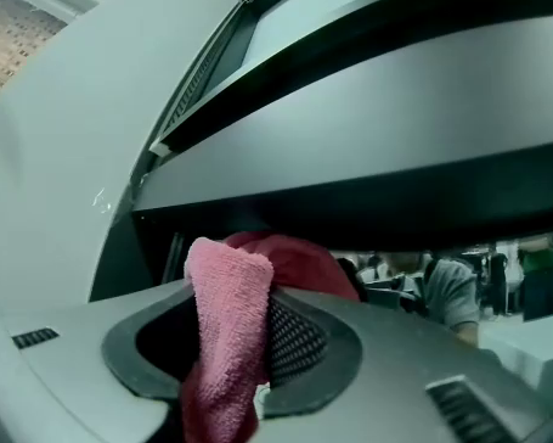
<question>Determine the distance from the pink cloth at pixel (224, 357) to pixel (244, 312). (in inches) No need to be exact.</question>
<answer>1 in</answer>
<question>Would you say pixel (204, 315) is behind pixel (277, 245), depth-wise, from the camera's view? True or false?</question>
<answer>false</answer>
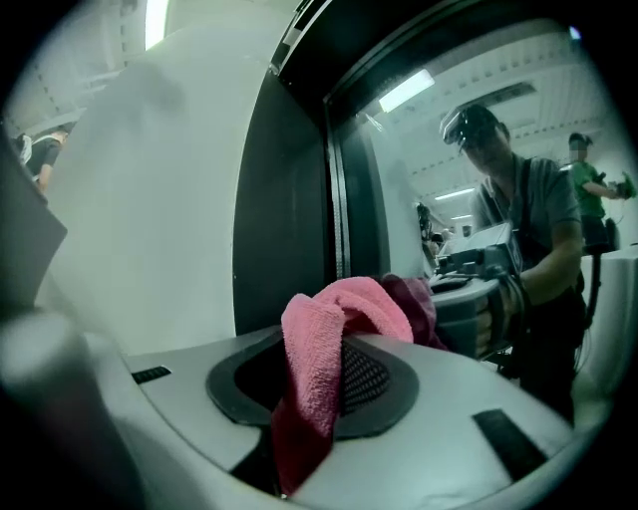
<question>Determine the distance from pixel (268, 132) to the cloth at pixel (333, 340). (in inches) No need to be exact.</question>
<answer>8 in</answer>
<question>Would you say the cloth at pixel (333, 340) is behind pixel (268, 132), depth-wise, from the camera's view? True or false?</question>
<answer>false</answer>
